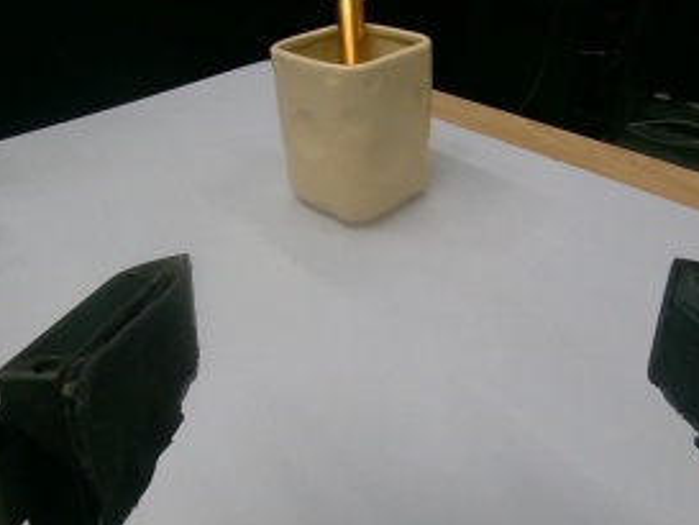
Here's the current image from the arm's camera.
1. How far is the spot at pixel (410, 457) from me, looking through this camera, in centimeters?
23.7 centimetres
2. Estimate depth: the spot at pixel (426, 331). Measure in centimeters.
29.6 centimetres
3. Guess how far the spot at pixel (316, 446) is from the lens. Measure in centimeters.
24.4 centimetres
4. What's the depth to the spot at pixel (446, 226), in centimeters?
37.5 centimetres
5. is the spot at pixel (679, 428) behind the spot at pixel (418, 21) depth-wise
Nope
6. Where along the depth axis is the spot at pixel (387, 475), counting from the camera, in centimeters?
23.1 centimetres
